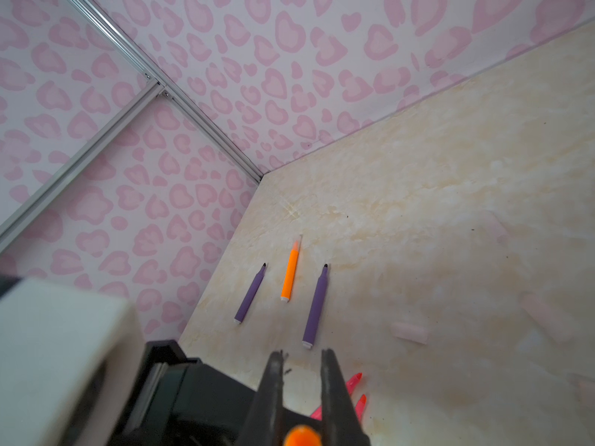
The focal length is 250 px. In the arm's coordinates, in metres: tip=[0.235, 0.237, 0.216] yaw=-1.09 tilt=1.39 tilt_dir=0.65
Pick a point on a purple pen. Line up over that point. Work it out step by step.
Purple pen: at (319, 296)
Where the gripper would land: (296, 366)
Offset right in the picture ~ -0.123 m, ignoring height (the point only appears right of the landing spot because of the viewpoint)
Offset up in the picture ~ 0.181 m
Picture right, in the arm's axes = (cos(yaw), sin(yaw)) = (cos(-1.09), sin(-1.09)) = (0.462, -0.887)
Picture up, in the arm's axes = (-sin(yaw), cos(yaw)) = (0.887, 0.462)
Move = offset right * picture right + offset up * picture up = -0.123 * (0.462, -0.887) + 0.181 * (0.887, 0.462) = (0.104, 0.193) m
Target = tip + move = (0.235, 0.237) + (0.104, 0.193) = (0.339, 0.430) m
Distance to move = sqrt(0.104**2 + 0.193**2) = 0.219 m
Already lined up (within 0.02 m)? 0.219 >= 0.02, so no
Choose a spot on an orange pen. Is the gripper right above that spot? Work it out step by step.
Orange pen: at (297, 242)
Where the gripper would land: (296, 366)
Offset right in the picture ~ -0.168 m
Offset up in the picture ~ 0.321 m
Picture right, in the arm's axes = (cos(yaw), sin(yaw)) = (cos(-1.09), sin(-1.09)) = (0.462, -0.887)
Picture up, in the arm's axes = (-sin(yaw), cos(yaw)) = (0.887, 0.462)
Move = offset right * picture right + offset up * picture up = -0.168 * (0.462, -0.887) + 0.321 * (0.887, 0.462) = (0.207, 0.297) m
Target = tip + move = (0.235, 0.237) + (0.207, 0.297) = (0.442, 0.534) m
Distance to move = sqrt(0.207**2 + 0.297**2) = 0.362 m
Lined up (within 0.02 m)? 0.362 >= 0.02, so no
